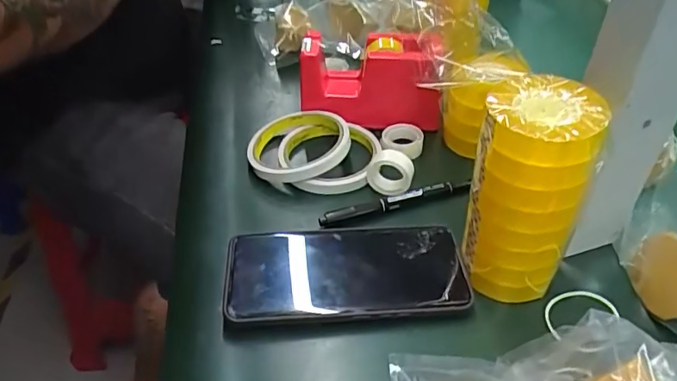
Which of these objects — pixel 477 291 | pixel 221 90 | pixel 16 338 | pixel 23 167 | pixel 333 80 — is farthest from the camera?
pixel 16 338

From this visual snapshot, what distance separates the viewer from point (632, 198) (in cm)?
33.1

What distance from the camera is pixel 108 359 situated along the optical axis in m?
1.049

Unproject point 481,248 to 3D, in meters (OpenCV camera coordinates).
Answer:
(0.091, 0.037, 0.331)

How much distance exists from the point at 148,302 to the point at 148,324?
4.0 cm

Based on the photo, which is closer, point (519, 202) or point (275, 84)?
point (519, 202)

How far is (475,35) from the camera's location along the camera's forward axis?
38.5 cm

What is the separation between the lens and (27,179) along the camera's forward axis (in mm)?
738

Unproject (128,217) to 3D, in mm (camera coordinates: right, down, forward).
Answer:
(-261, 34, 649)

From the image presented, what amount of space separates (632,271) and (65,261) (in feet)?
3.660

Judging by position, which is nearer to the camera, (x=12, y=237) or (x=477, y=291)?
(x=477, y=291)

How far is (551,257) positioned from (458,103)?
157 mm

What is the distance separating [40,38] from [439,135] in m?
0.393

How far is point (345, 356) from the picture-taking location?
1.074 feet

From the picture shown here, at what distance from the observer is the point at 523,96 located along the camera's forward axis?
28.5 cm

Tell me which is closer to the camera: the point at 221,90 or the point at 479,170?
the point at 479,170

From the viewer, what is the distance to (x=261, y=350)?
13.23 inches

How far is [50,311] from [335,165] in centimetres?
98.6

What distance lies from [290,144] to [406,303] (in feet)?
0.631

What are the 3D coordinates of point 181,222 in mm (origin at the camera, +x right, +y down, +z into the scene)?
(-132, 27, 437)

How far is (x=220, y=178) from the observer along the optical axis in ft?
1.375

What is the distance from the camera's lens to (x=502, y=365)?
0.899ft

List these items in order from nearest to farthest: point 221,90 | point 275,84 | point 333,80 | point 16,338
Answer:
point 333,80, point 275,84, point 221,90, point 16,338
